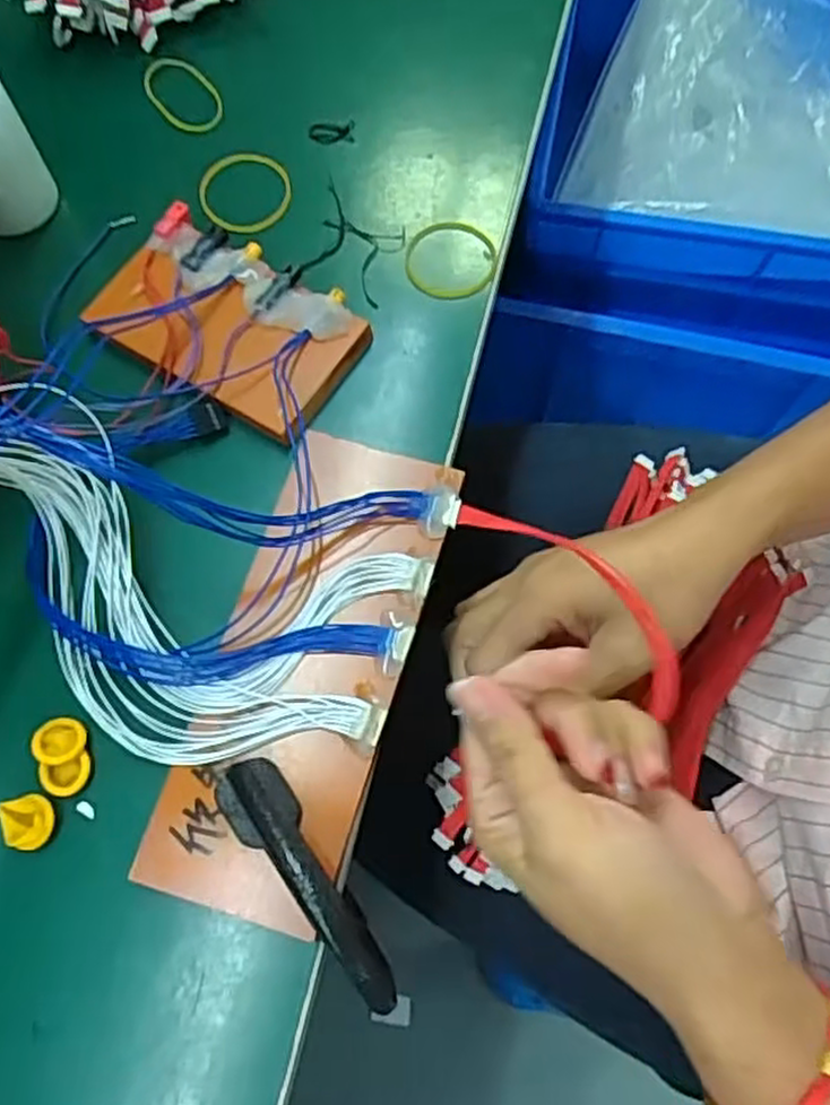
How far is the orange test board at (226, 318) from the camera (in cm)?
38.4
